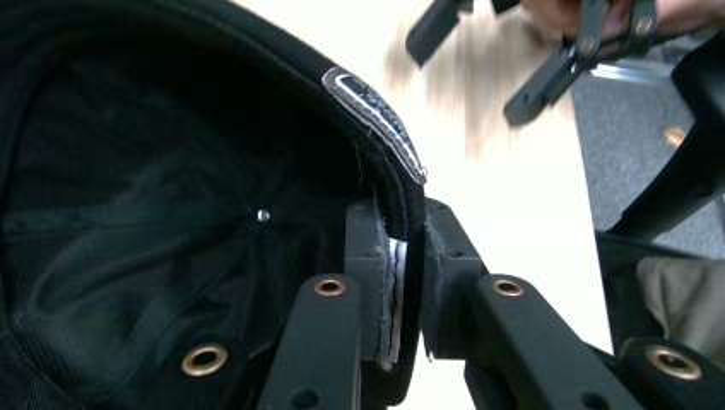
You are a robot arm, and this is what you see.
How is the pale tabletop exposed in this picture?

The tabletop is overexposed and looks nearly white in places.

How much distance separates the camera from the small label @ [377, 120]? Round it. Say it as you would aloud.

eight centimetres

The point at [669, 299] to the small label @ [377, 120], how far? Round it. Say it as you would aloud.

thirty-six centimetres

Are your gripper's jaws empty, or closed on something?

They are closed on the edge of a black cap.

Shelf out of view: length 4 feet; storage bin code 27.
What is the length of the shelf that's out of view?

4 feet

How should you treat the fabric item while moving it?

Grip its edge firmly without crushing it.

